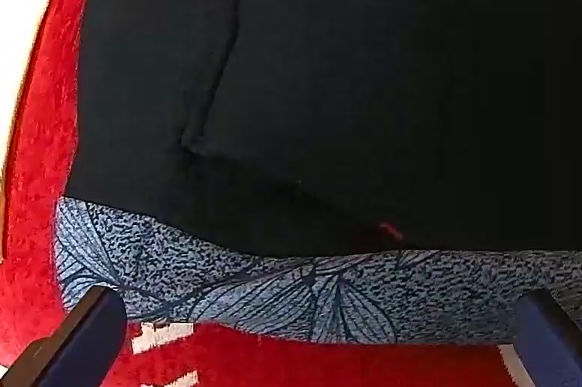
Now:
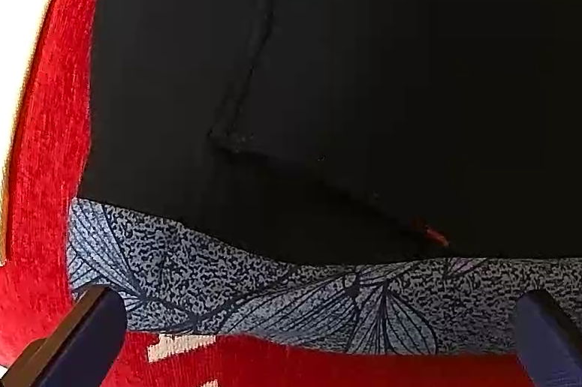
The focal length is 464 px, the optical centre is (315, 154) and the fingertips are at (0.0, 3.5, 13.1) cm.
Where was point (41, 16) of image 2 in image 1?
[34, 34]
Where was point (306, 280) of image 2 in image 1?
[267, 270]
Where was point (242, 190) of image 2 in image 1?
[209, 189]
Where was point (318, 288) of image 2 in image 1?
[277, 277]
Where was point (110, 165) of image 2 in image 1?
[93, 167]
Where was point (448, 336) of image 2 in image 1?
[405, 325]
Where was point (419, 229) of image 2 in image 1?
[374, 223]
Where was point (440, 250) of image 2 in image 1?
[394, 243]
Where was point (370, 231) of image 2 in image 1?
[329, 226]
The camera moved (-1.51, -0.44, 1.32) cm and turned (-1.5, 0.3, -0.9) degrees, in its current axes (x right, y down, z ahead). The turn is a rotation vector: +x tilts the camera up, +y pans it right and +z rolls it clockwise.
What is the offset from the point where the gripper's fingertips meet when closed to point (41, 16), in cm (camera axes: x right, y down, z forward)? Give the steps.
Same point in image 1: (34, 34)
Lens distortion: too large to triangulate
Depth by eye: about 17.8 cm
Right of the camera: about -12.5 cm
Down from the camera: about -6.3 cm
From the fingertips = (right, down, depth) - fingertips = (-12.5, -6.3, 17.8) - (0.0, 3.5, 13.1) = (-12.5, -9.8, 4.7) cm
Between the fingers? no
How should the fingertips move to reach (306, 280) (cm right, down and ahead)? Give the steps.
Same point in image 1: (267, 270)
Lens distortion: small
With the camera's turn undone = (267, 270) rotated by (1.5, -0.3, 0.9) degrees = (263, 256)
Parallax in x = 263 - 306 = -43 px
Pixels from centre = 263 - 315 = -52 px
Depth = (focal length * move right - pixels from centre * move ahead) / parallax = (464 * (-1.51) - (-52) * 1.32) / (-43) = (-700.64 - (-68.64)) / (-43) = -632 / (-43) = 14.7 cm
Right of the camera = (x - centre x) * depth / focal length = (306 - 315) * 14.7 / 464 = -0.3 cm
Down from the camera = (y - centre y) * depth / focal length = (280 - 154) * 14.7 / 464 = 4.0 cm
From the fingertips = (right, down, depth) - fingertips = (-0.3, 4.0, 14.7) - (0.0, 3.5, 13.1) = (-0.3, 0.5, 1.6) cm
Between the fingers? maybe
